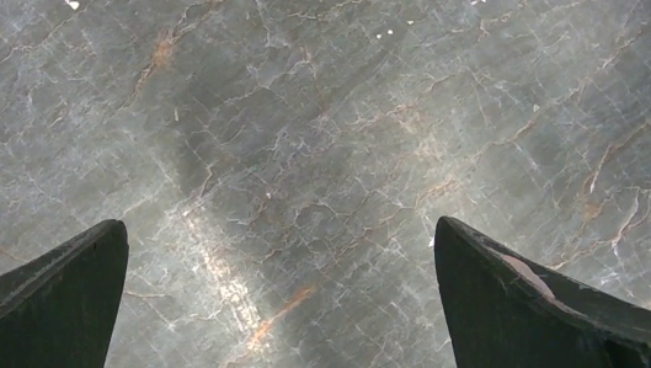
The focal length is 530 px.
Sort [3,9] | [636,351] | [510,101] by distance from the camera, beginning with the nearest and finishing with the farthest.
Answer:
[636,351] < [3,9] < [510,101]

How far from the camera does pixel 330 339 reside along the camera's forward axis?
1.107ft

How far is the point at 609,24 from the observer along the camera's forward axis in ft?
1.113

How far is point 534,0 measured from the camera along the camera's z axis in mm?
330

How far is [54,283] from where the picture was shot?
102mm

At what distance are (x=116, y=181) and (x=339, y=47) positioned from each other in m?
0.153

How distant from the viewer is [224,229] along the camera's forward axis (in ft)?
1.042

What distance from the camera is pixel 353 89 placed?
1.047ft

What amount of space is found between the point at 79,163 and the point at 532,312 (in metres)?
0.276

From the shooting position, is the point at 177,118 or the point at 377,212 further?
the point at 377,212

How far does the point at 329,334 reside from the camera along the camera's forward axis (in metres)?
0.337

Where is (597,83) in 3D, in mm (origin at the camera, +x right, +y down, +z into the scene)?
(169, -64, 343)

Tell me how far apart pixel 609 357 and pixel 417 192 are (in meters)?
0.266

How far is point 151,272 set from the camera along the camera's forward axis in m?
0.314

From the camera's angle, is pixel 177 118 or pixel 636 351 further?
pixel 177 118

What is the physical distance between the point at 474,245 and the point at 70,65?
0.260m

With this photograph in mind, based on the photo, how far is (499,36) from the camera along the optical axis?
329 mm

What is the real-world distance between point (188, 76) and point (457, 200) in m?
0.180

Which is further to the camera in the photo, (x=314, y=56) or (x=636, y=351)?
(x=314, y=56)

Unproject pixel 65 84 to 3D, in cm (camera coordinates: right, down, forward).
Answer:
(-14.9, -5.7, 29.2)

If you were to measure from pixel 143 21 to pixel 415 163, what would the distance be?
0.596ft

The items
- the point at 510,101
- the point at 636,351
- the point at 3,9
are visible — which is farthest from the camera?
the point at 510,101

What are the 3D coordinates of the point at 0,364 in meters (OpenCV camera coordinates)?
(-0.054, 0.030, 0.084)
